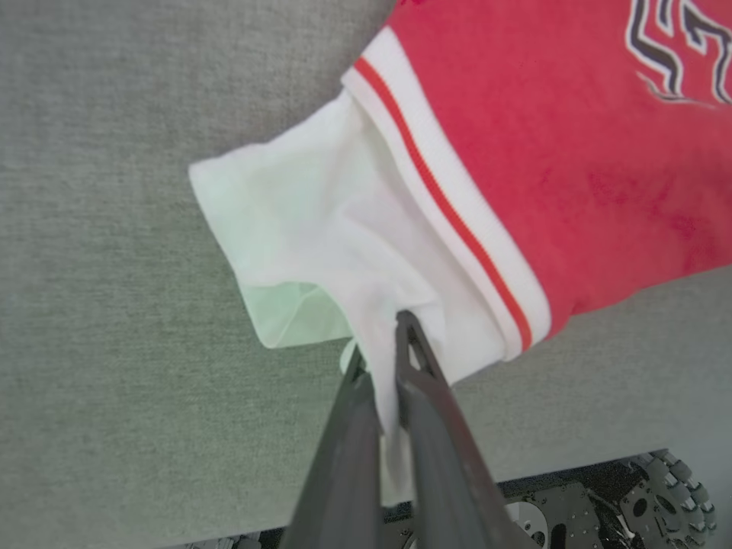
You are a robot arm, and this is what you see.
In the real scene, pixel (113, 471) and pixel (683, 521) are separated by 647 millimeters, point to point.
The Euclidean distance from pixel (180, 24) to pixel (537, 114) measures 105 millimeters.
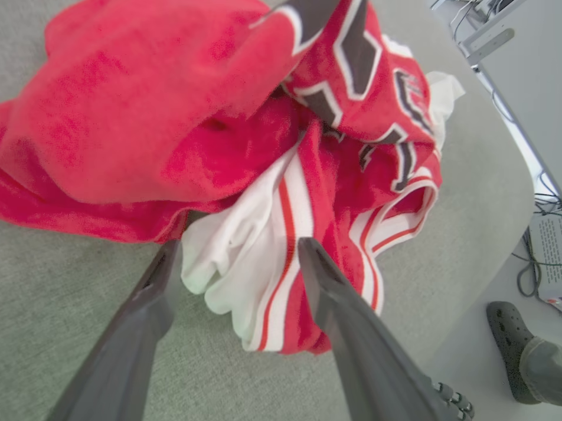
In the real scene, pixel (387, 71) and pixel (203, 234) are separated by 103 millimeters, point to point.
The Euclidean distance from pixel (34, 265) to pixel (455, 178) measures 344 millimeters.
